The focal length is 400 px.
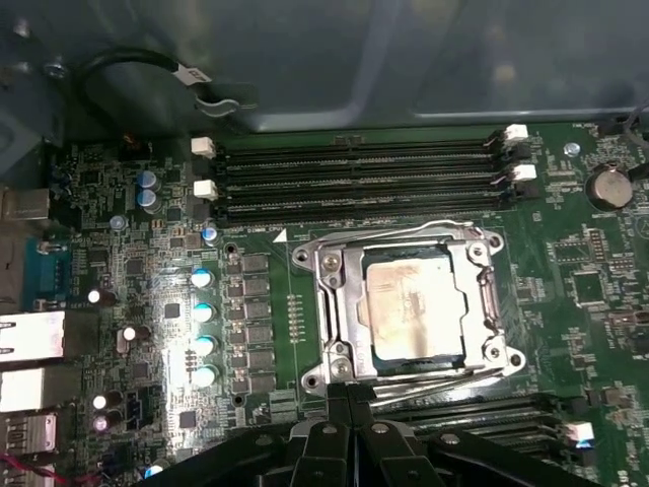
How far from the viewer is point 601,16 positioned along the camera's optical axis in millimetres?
141

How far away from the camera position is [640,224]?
20.5 centimetres

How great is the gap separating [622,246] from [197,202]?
0.687ft

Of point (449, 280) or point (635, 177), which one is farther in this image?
point (635, 177)

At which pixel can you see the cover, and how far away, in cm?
(340, 305), 17.8 cm

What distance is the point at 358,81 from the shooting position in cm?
16.9

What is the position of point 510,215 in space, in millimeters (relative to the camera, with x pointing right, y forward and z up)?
(94, 200, 16)

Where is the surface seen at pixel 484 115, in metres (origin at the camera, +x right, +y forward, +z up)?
(0.082, 0.203, 0.067)

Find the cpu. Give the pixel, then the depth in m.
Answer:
[415, 307], 0.178 m

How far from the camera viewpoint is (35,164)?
0.556ft

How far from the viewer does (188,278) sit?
7.09 inches

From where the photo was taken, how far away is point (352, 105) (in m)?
0.19

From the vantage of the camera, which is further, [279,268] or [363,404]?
[279,268]

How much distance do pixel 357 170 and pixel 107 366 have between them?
141 millimetres

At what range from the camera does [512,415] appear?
0.584ft

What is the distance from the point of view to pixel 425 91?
0.588 feet

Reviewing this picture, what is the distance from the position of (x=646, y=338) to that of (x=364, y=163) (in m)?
0.16

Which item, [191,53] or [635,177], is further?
[635,177]

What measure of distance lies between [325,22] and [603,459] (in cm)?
21.8
